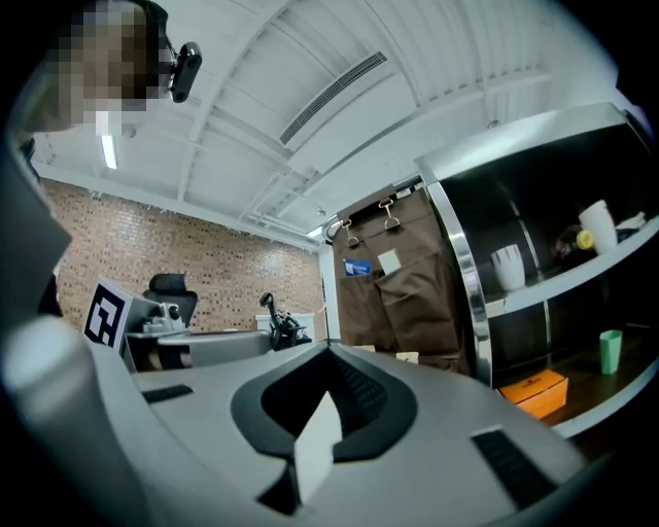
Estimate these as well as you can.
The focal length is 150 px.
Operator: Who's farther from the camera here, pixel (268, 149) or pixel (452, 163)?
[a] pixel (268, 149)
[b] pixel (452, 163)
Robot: [a]
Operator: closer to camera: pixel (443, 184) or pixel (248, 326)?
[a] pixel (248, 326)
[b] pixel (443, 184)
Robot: [b]
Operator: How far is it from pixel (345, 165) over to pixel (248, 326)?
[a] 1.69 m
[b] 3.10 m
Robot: [b]
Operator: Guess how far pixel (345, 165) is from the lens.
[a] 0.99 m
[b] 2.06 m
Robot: [b]
